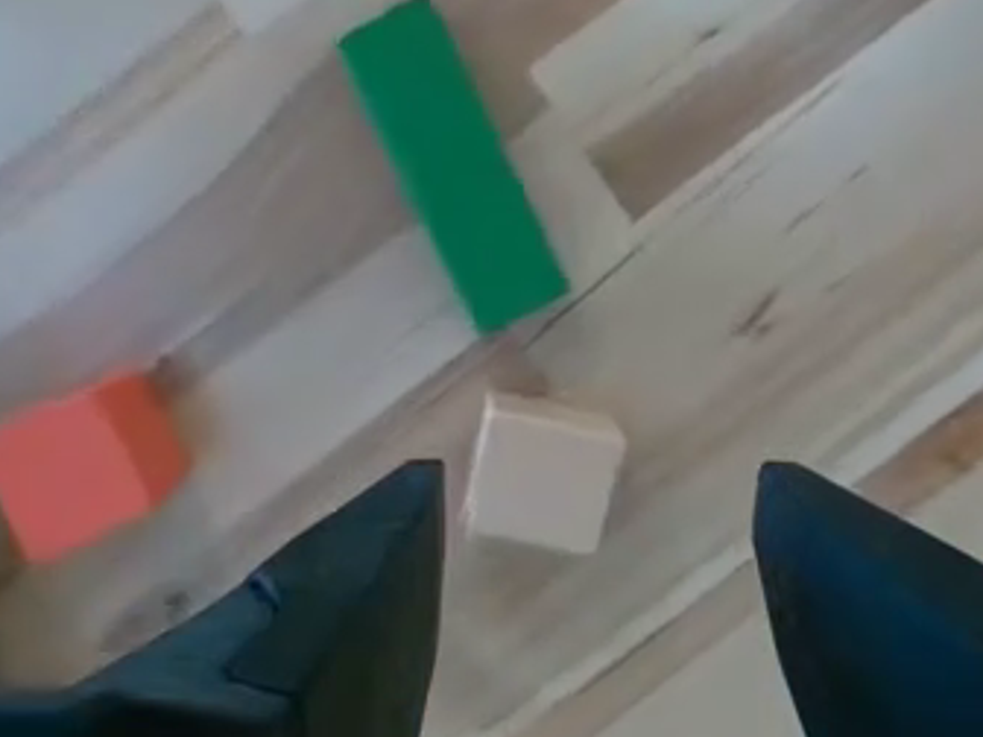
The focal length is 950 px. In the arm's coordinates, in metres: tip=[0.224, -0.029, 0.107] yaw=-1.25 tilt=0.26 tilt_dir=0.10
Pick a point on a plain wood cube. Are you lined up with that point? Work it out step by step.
Plain wood cube: at (545, 475)
Going straight down, the gripper lands at: (544, 374)
Error right in the image ≈ -0.001 m
Error up in the image ≈ -0.022 m
Image right, in the arm's axes = (cos(yaw), sin(yaw)) = (cos(-1.25), sin(-1.25)) = (0.315, -0.949)
Image up, in the arm's axes = (-sin(yaw), cos(yaw)) = (0.949, 0.315)
Move = error right × image right + error up × image up = -0.001 × (0.315, -0.949) + (-0.022) × (0.949, 0.315) = (-0.021, -0.006) m
New position = tip + move = (0.224, -0.029) + (-0.021, -0.006) = (0.203, -0.035) m
Length of the move = √((-0.021)² + (-0.006)²) = 0.022 m
Lined up (within 0.02 m)? 0.022 ≥ 0.02, so no
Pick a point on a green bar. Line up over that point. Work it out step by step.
Green bar: at (452, 162)
Going straight down, the gripper lands at: (544, 374)
Error right in the image ≈ -0.022 m
Error up in the image ≈ 0.049 m
Image right, in the arm's axes = (cos(yaw), sin(yaw)) = (cos(-1.25), sin(-1.25)) = (0.315, -0.949)
Image up, in the arm's axes = (-sin(yaw), cos(yaw)) = (0.949, 0.315)
Move = error right × image right + error up × image up = -0.022 × (0.315, -0.949) + 0.049 × (0.949, 0.315) = (0.040, 0.036) m
New position = tip + move = (0.224, -0.029) + (0.040, 0.036) = (0.264, 0.007) m
Length of the move = √(0.040² + 0.036²) = 0.054 m
Already lined up (within 0.02 m)? 0.054 ≥ 0.02, so no
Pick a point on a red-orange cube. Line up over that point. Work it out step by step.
Red-orange cube: at (77, 460)
Going straight down, the gripper lands at: (544, 374)
Error right in the image ≈ -0.101 m
Error up in the image ≈ -0.014 m
Image right, in the arm's axes = (cos(yaw), sin(yaw)) = (cos(-1.25), sin(-1.25)) = (0.315, -0.949)
Image up, in the arm's axes = (-sin(yaw), cos(yaw)) = (0.949, 0.315)
Move = error right × image right + error up × image up = -0.101 × (0.315, -0.949) + (-0.014) × (0.949, 0.315) = (-0.045, 0.091) m
New position = tip + move = (0.224, -0.029) + (-0.045, 0.091) = (0.179, 0.062) m
Length of the move = √((-0.045)² + 0.091²) = 0.102 m
Already lined up (within 0.02 m)? 0.102 ≥ 0.02, so no
